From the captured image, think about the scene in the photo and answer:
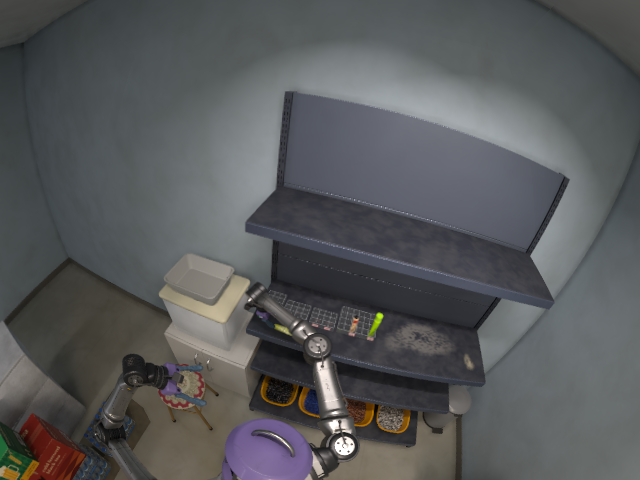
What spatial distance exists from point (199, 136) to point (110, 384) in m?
2.018

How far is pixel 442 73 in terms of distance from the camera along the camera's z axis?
80.4 centimetres

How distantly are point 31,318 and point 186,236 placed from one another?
7.805 feet

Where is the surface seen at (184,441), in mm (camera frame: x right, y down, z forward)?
(-939, 1397, 1374)

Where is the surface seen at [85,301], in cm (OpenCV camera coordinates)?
(-243.5, 63.9, 206.0)

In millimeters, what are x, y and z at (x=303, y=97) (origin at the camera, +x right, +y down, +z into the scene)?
(-62, -536, 935)

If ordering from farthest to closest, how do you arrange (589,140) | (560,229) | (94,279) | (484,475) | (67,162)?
(94,279) → (67,162) → (484,475) → (560,229) → (589,140)

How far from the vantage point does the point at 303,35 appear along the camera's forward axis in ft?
2.752

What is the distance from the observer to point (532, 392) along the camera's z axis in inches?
42.16

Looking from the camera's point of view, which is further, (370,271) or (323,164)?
(370,271)

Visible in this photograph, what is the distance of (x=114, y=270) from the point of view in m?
2.096

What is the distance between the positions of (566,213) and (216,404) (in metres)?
2.466

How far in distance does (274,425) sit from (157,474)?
1.758m

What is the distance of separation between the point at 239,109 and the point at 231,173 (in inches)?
12.50

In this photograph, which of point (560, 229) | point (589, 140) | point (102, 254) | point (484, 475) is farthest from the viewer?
point (102, 254)

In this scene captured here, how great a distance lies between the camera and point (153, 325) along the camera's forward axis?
6.868ft

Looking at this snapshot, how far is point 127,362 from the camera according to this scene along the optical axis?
1.720 feet

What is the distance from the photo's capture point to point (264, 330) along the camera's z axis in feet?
3.886

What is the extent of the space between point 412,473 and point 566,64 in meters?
2.513

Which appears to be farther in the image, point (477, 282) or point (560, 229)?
point (560, 229)

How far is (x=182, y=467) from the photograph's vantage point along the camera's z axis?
3.980ft

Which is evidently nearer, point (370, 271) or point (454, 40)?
point (454, 40)

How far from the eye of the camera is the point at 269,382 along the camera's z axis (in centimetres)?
173.8
